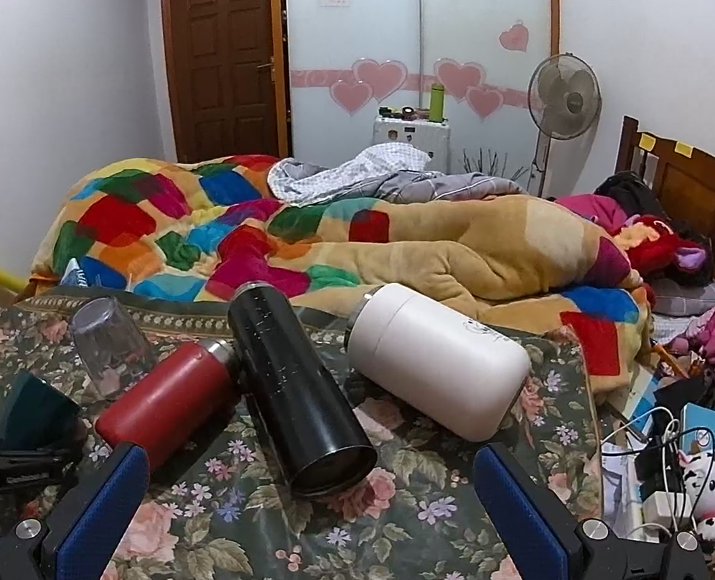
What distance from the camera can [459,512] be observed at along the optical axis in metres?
0.231

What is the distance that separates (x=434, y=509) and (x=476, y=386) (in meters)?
0.091

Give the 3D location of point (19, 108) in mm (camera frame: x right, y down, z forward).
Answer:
(-1355, -847, 1010)

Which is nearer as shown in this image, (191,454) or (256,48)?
(191,454)

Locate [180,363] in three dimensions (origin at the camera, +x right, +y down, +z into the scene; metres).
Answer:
(-0.132, 0.053, 0.263)

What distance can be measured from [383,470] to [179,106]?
9.458 ft

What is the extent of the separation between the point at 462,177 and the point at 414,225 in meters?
0.195

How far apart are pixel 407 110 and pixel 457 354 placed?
1.741m

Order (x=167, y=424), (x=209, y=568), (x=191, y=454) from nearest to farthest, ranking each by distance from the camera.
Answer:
1. (x=209, y=568)
2. (x=167, y=424)
3. (x=191, y=454)

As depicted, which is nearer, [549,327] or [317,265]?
[549,327]

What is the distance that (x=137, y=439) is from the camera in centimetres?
21.4

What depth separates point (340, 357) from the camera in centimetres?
35.2

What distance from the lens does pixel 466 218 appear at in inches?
26.56

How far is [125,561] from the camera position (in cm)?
17.5

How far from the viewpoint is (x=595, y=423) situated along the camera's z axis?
347mm

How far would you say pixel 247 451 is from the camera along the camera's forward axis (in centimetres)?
26.2

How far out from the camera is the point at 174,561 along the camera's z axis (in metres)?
0.185

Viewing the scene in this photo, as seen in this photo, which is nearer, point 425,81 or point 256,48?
point 425,81

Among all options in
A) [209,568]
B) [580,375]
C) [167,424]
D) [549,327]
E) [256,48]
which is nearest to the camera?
[209,568]

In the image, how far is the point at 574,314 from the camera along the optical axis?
549mm

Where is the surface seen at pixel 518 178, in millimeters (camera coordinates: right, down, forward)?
(938, -658, 2031)

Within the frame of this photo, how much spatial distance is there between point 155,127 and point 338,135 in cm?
141.1

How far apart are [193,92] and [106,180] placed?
2029mm
